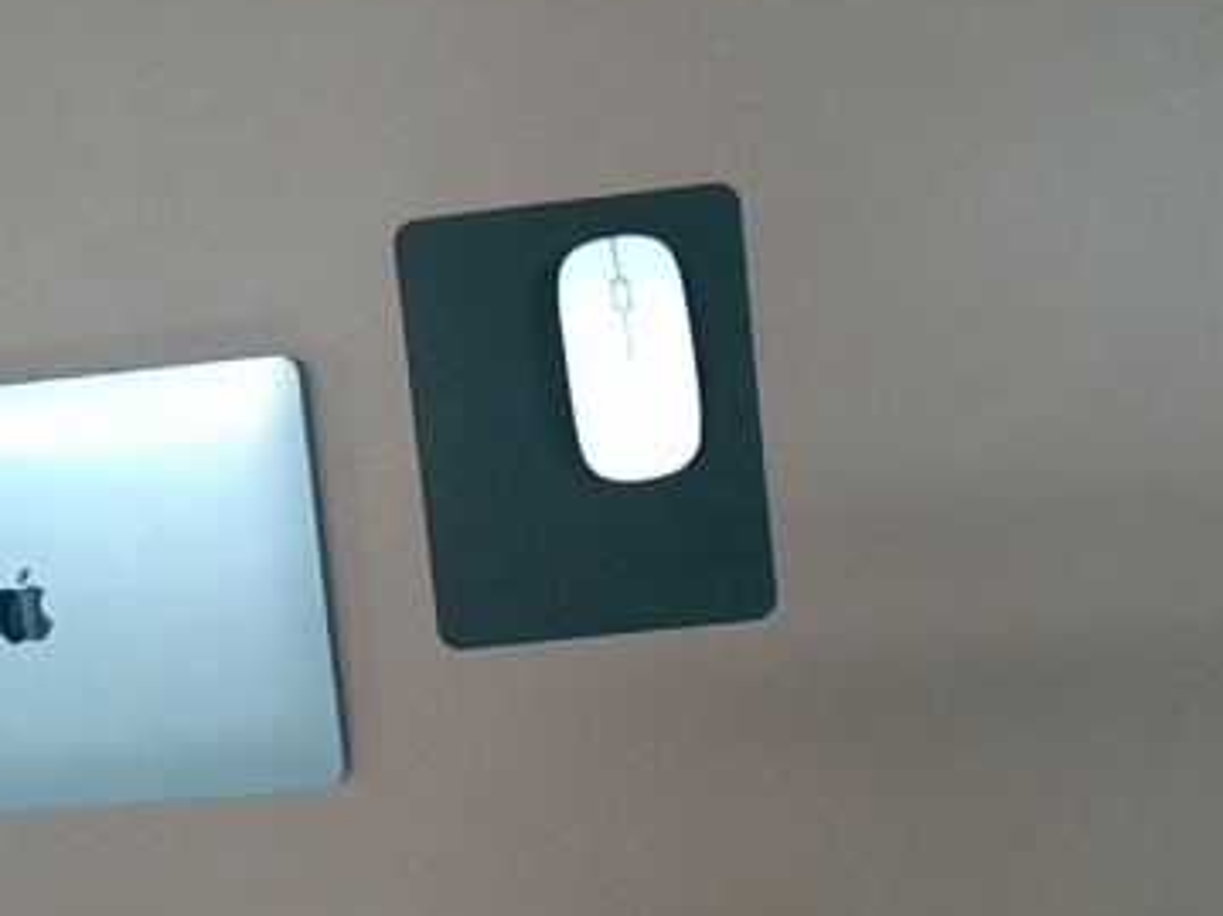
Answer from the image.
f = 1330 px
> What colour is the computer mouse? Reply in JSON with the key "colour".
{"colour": "white"}
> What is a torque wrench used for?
A torque wrench is used to tighten a bolt or nut to a set amount of turning force.
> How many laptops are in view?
One laptop
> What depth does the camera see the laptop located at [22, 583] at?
In this image, the depth of the laptop located at [22, 583] is roughly 64.9 cm.
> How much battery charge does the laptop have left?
I can't tell the laptop's battery level from this photo.
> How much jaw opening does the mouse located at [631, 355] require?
To fit around the mouse located at [631, 355], the fingers should spread 5.8 cm.
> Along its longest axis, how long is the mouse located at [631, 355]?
The object referred to as the mouse located at [631, 355] is roughly 11.5 cm long.
